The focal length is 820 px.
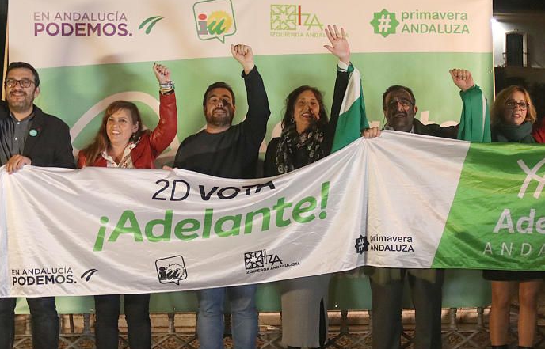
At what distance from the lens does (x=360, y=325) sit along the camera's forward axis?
7546 mm

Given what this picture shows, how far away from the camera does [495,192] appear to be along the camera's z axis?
213 inches

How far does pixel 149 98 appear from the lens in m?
6.36

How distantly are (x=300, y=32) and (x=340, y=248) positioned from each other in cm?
188

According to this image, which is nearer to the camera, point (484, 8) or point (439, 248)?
point (439, 248)

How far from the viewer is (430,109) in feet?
21.1

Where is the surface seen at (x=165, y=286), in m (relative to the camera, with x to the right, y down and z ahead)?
(-0.69, 0.73, 5.39)

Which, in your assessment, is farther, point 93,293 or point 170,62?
point 170,62

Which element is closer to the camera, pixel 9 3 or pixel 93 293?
pixel 93 293

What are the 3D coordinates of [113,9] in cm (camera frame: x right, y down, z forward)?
(-120, -125, 633)

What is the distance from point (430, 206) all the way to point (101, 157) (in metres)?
2.27

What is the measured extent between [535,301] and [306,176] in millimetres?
1811

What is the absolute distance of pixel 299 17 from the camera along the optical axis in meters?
6.37

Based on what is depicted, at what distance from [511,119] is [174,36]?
2.60m

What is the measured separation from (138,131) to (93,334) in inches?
69.2

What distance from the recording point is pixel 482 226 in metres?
5.42

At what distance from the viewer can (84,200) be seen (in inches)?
213

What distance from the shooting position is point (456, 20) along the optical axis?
21.0 feet

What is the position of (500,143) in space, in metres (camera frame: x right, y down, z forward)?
(1.53, -0.21, 5.44)

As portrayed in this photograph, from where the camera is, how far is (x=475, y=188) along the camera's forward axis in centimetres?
544

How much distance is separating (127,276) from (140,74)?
1732 millimetres
